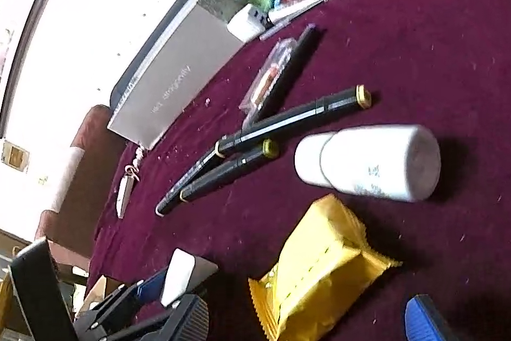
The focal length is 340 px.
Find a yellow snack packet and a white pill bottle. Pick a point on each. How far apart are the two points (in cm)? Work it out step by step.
Yellow snack packet: at (319, 277), depth ≈ 14.7 cm
White pill bottle: at (368, 163), depth ≈ 15.1 cm
Difference across the image ≈ 5.6 cm
Depth difference = 15.1 − 14.7 = 0.4 cm
Straight-line distance = √(difference across the image² + depth difference²) = √(5.6² + 0.4²) = 5.6 cm
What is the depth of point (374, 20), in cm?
24.4
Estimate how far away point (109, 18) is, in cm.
134.9
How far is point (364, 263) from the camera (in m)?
0.14
